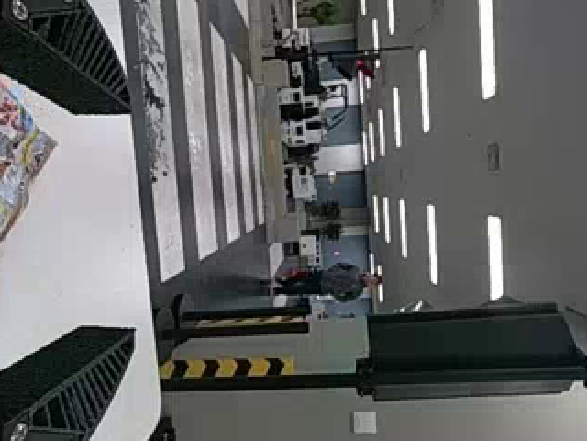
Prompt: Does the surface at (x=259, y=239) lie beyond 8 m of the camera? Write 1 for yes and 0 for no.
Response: 0

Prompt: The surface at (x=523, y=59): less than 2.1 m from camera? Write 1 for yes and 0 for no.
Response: 0

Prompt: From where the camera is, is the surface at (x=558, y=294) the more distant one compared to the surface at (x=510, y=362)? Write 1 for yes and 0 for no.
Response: 1

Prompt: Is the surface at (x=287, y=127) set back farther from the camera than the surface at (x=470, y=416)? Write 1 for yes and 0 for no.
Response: 1

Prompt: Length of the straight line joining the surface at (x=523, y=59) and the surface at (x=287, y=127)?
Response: 6.13 m

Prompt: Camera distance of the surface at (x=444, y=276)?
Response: 5.82 m

